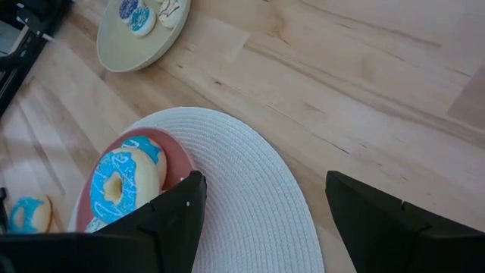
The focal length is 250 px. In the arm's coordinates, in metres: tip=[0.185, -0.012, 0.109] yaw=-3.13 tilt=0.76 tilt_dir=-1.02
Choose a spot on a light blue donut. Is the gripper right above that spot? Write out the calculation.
Light blue donut: pixel (122, 186)
Going straight down, the gripper lands at: (318, 195)
Gap right in the picture: about -0.172 m
Gap up in the picture: about 0.007 m
Picture right, in the arm's axes = (cos(yaw), sin(yaw)) = (cos(-3.13), sin(-3.13)) = (-1.000, -0.012)
Picture up, in the arm's axes = (-sin(yaw), cos(yaw)) = (0.012, -1.000)
Move = gap right * picture right + gap up * picture up = -0.172 * (-1.000, -0.012) + 0.007 * (0.012, -1.000) = (0.172, -0.005) m
Target = tip + move = (0.185, -0.012) + (0.172, -0.005) = (0.357, -0.017) m
Distance to move = sqrt(0.172^2 + (-0.005)^2) = 0.172 m
Lined up (within 0.02 m)? 0.172 >= 0.02, so no
